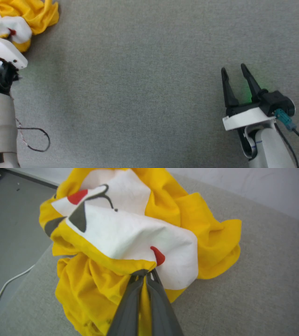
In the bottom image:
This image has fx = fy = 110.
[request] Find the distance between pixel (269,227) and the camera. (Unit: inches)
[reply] about 7.9 in
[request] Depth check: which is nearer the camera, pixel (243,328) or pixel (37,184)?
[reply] pixel (243,328)
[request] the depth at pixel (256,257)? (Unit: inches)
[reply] about 6.8 in
